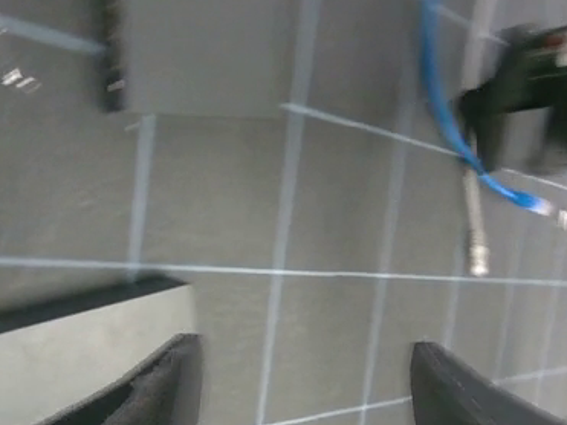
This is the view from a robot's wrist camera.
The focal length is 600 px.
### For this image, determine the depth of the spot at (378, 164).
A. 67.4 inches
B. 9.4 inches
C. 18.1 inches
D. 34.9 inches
C

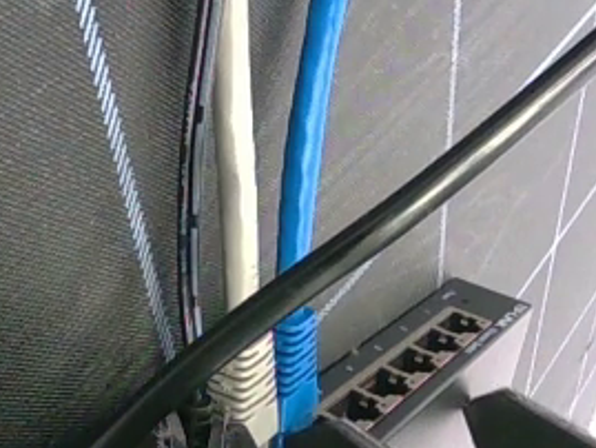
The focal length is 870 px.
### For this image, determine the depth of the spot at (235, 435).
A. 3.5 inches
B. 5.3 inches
B

